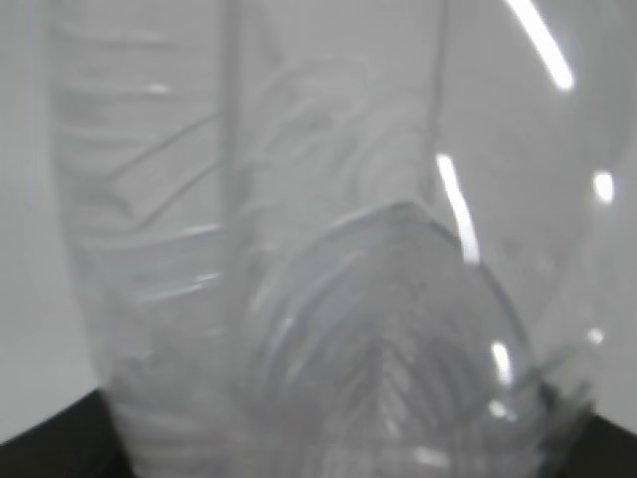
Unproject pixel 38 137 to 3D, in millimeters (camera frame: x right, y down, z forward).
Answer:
(-202, -59, 352)

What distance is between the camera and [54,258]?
382 millimetres

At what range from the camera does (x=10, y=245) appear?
0.346 metres

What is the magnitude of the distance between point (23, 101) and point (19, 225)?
87 mm

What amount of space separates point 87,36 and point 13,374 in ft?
0.850

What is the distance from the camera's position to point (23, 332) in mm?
368

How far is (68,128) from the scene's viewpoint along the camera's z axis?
0.366m

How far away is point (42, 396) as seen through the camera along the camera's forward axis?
393mm

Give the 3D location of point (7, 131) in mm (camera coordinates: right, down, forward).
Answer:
(-210, -60, 330)

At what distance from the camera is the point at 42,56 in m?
0.343

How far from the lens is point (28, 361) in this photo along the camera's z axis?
37.7 cm

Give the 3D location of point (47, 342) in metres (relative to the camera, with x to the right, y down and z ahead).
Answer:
(-0.216, 0.095, 0.389)

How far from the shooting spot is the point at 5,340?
355 millimetres

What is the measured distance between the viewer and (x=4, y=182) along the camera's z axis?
334 millimetres

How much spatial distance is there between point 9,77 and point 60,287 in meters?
0.163
